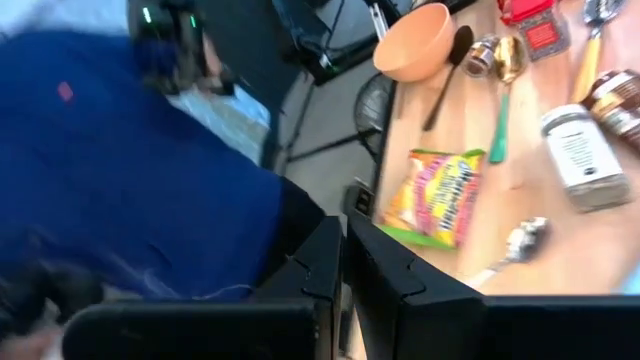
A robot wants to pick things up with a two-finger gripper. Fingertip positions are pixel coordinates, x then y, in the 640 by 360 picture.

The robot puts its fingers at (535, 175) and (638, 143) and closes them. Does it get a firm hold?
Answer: Yes

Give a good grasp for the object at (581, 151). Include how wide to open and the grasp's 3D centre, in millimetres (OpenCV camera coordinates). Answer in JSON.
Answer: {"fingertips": [[547, 171], [621, 147]], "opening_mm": 64, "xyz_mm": [272, -18, 332]}

